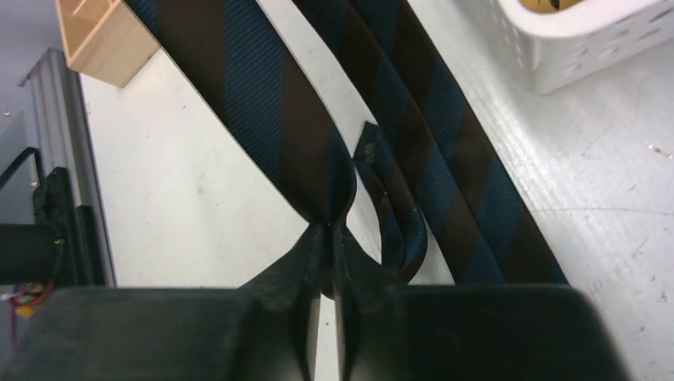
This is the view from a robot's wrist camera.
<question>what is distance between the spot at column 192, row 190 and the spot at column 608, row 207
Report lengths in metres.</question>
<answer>0.290 metres</answer>
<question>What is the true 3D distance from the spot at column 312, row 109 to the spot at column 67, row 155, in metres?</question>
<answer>0.432 metres</answer>
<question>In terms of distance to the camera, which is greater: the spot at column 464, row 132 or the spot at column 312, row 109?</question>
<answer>the spot at column 464, row 132</answer>
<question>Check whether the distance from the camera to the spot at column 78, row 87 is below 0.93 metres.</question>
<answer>yes</answer>
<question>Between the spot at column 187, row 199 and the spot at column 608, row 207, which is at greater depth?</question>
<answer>the spot at column 187, row 199</answer>
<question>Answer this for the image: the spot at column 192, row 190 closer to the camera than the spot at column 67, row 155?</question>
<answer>yes</answer>
